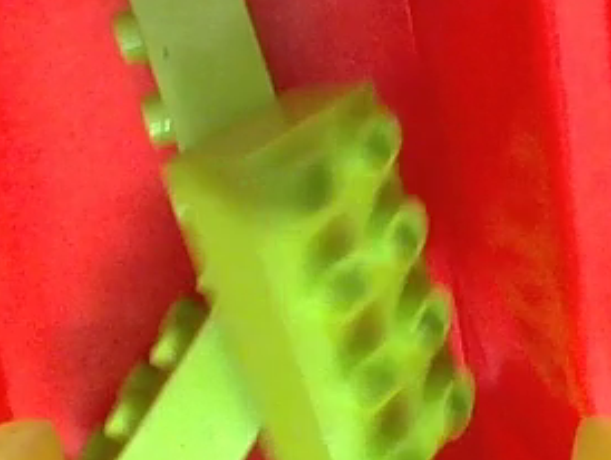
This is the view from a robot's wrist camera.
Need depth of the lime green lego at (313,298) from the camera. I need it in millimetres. 130 mm
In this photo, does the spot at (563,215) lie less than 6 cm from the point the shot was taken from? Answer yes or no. no
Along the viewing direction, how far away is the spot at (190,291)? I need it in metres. 0.19 m
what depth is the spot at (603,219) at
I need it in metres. 0.11 m
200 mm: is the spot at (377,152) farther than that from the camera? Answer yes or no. no
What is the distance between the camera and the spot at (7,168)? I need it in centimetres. 18 cm
